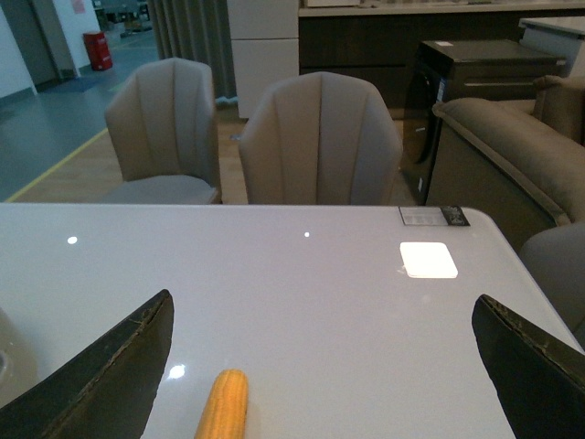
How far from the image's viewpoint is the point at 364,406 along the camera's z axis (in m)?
0.434

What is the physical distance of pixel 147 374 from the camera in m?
0.085

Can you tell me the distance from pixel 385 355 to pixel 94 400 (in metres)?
0.487

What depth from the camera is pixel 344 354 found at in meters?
0.499

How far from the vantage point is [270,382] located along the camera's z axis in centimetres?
45.2

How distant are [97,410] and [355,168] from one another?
1020 millimetres

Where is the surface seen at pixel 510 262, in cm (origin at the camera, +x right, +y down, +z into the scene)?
(40.4, 7.3, 67.0)

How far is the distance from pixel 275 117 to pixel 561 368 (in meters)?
0.998

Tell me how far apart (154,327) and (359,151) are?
0.995 m

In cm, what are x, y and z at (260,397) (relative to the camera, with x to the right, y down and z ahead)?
(-3.8, 20.7, 43.2)

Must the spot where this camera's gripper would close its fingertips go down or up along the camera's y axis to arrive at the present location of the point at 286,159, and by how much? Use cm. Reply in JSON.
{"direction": "up", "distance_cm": 20.6}

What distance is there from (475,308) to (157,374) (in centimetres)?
8.6

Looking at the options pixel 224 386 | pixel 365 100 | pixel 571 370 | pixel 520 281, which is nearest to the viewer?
pixel 571 370

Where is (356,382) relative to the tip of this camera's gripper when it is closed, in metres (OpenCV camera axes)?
(0.073, 0.180, 0.361)

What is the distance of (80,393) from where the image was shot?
6.4 cm

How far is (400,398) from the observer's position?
44.6cm

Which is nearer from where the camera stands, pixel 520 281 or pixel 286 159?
pixel 520 281

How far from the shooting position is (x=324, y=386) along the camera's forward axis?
17.88 inches

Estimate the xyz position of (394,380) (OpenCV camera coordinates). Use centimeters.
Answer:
(13.1, 20.2, 46.8)

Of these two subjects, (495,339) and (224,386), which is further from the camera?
(224,386)

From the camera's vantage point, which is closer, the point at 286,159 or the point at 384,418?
the point at 384,418

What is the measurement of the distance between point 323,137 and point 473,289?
60.0 centimetres

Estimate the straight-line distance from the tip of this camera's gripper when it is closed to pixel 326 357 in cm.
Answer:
42.7

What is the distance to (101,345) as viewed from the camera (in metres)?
0.076

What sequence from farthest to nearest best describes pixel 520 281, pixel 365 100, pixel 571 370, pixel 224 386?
1. pixel 365 100
2. pixel 520 281
3. pixel 224 386
4. pixel 571 370

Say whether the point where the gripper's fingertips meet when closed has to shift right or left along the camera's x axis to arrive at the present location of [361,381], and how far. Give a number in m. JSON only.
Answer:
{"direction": "right", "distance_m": 0.080}

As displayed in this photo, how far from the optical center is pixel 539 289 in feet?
2.007
